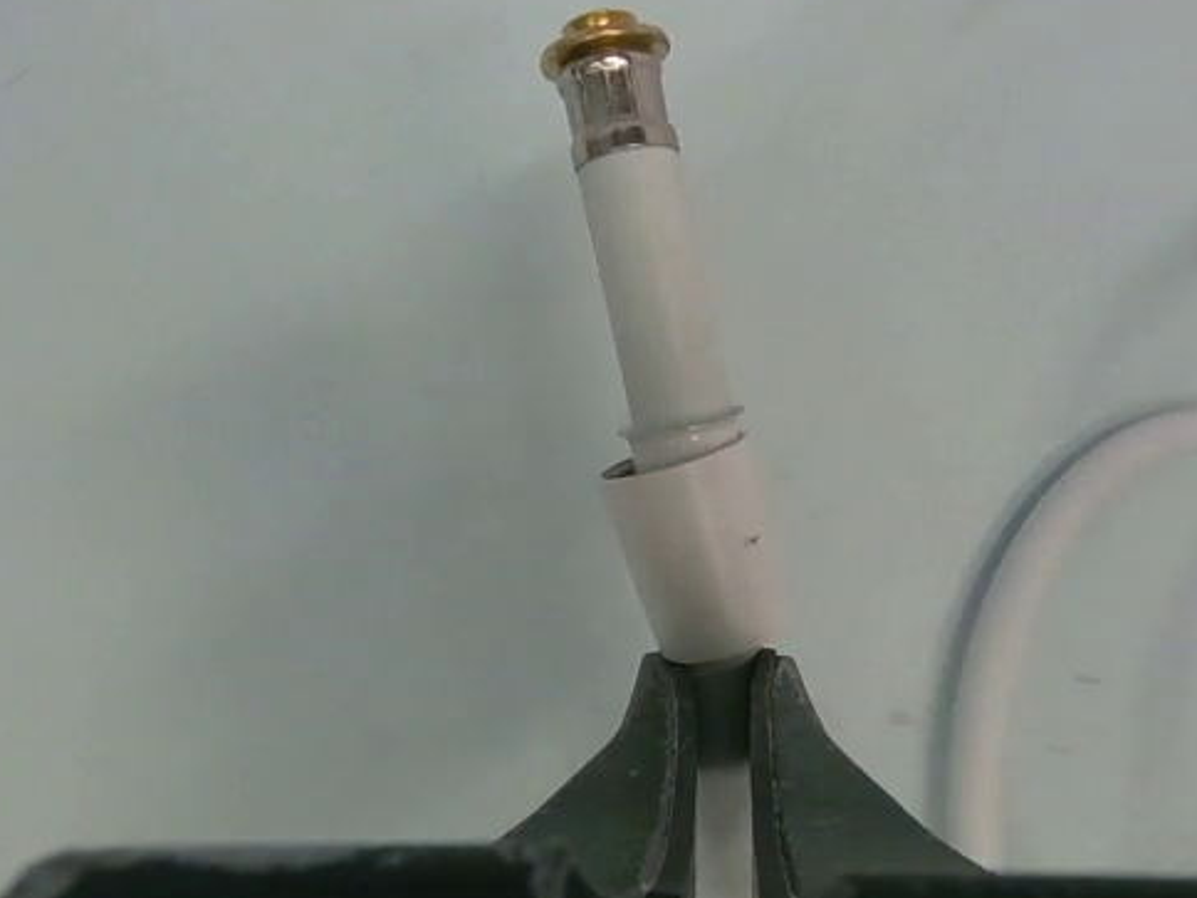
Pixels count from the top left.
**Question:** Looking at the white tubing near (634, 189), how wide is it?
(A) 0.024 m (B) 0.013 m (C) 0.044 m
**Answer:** B

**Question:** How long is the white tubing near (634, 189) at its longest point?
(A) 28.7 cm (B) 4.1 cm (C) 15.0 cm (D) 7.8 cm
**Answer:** B

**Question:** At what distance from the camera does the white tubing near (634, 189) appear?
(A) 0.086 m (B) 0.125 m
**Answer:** B

